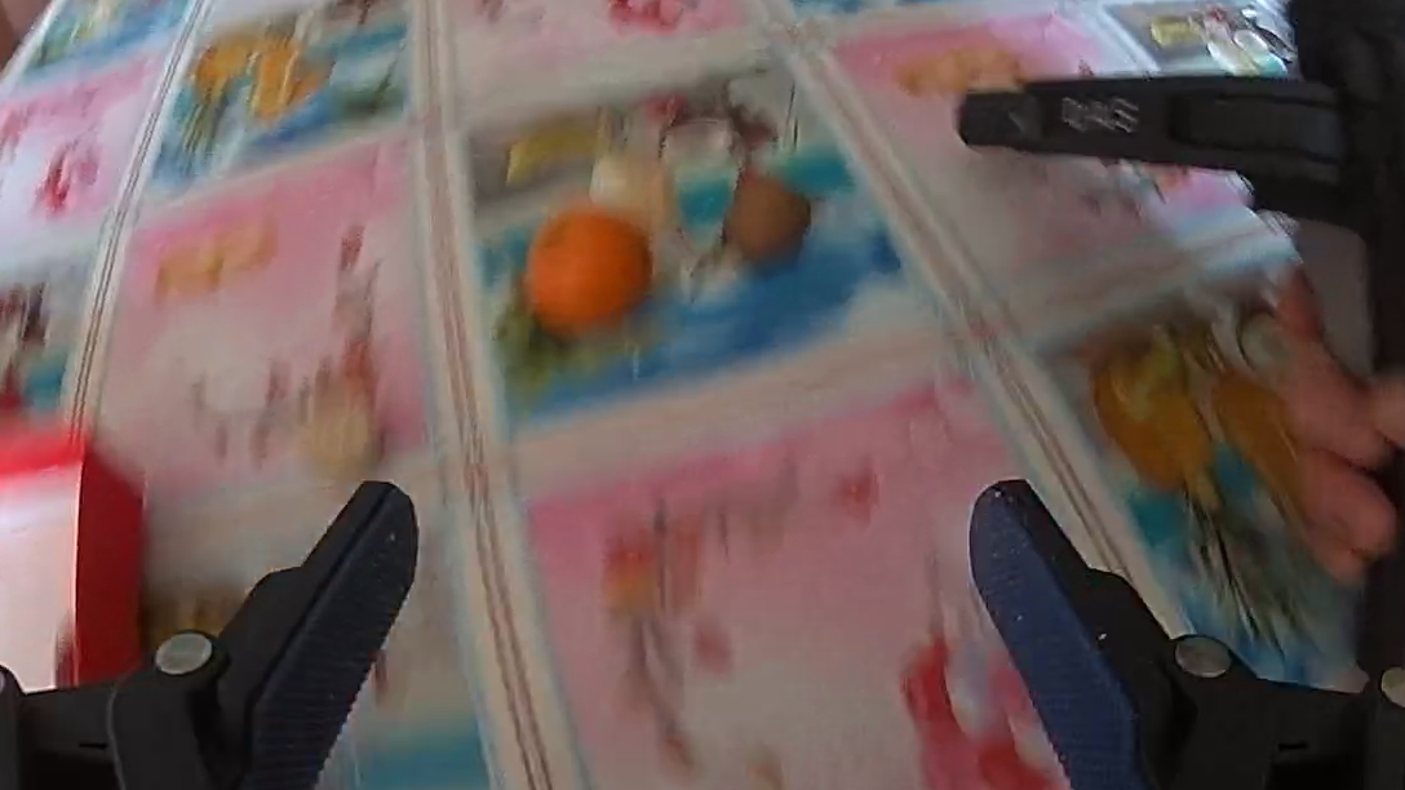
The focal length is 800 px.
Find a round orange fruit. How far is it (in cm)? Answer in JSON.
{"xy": [586, 261], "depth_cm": 19.8}
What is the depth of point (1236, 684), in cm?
6.1
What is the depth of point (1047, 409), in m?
0.191
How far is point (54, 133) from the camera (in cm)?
29.9
